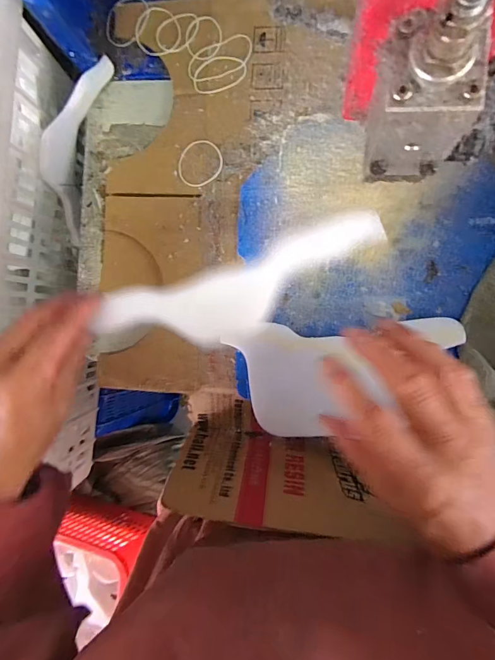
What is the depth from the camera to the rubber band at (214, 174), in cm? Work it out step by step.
Opposite edges: (200, 139), (200, 189)
True size across the view ≈ 6.1 cm
Size in the image = 189 - 139 = 50 px
Focal length ≈ 390 px
Depth = focal length · true size / size in the image = 390 · 6.1 / 50 = 47.6 cm
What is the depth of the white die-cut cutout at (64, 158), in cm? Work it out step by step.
Opposite edges: (109, 58), (71, 242)
True size across the view ≈ 25.1 cm
Size in the image = √((109 - 71)² + (242 - 58)²) = 188 px
Depth = focal length · true size / size in the image = 390 · 25.1 / 188 = 52.1 cm
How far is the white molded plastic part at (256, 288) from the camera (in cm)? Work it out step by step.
Opposite edges: (93, 333), (386, 233)
True size across the view ≈ 25.2 cm
Size in the image = √((386 - 93)² + (333 - 233)²) = 310 px
Depth = focal length · true size / size in the image = 390 · 25.2 / 310 = 31.7 cm
